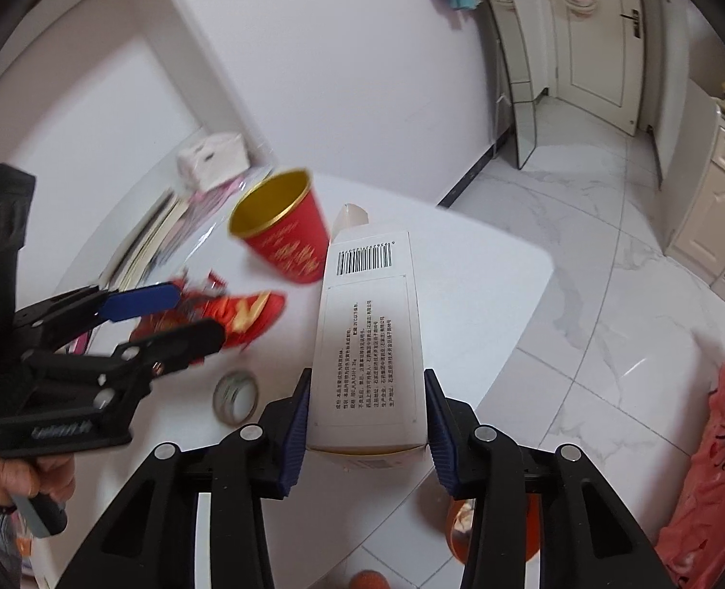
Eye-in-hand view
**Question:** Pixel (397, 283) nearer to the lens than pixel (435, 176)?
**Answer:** yep

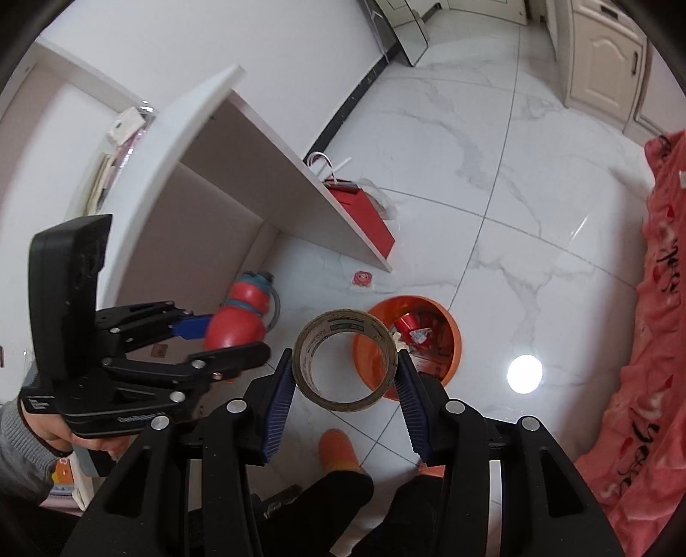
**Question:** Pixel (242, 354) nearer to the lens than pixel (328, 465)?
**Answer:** yep

